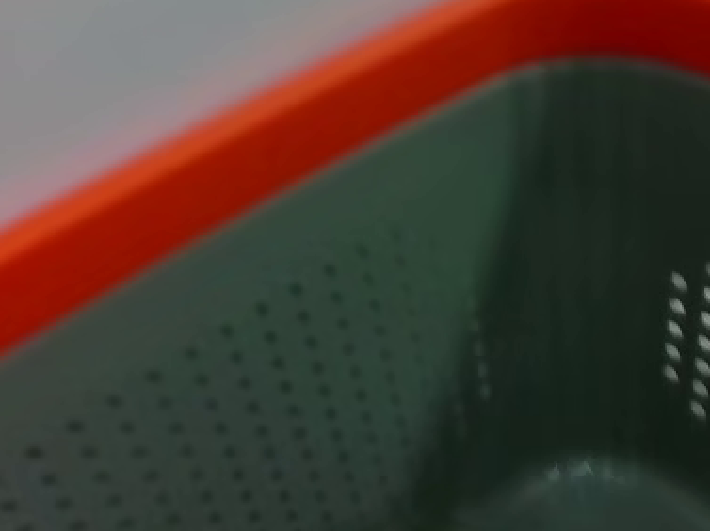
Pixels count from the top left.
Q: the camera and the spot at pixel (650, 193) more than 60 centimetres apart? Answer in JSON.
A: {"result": false}
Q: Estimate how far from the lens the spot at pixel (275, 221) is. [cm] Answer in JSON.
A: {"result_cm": 26.8}
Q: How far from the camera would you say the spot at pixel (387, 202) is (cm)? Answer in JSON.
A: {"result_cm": 28.7}
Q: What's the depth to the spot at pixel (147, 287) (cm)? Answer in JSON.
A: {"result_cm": 25.6}
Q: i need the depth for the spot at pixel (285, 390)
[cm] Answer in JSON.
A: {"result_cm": 30.2}
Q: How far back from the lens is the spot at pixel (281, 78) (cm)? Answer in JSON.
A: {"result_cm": 26.4}
